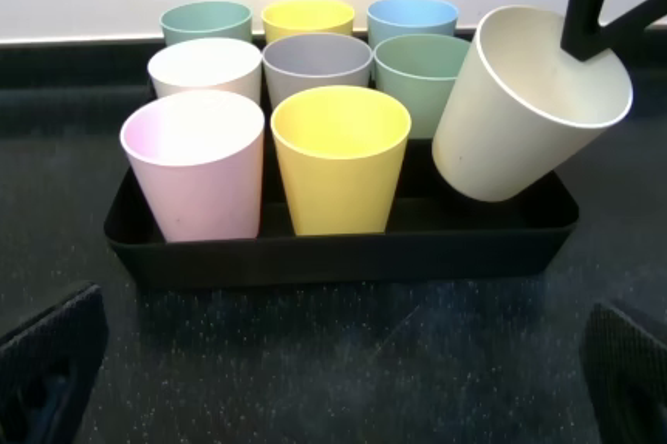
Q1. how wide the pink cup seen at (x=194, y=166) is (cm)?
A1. Approximately 6.5 centimeters

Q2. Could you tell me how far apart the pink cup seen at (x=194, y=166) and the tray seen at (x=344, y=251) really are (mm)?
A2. Approximately 91 millimeters

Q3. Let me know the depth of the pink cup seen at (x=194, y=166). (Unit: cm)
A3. Approximately 23.7 centimeters

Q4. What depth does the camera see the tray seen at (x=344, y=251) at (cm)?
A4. Approximately 26.8 centimeters

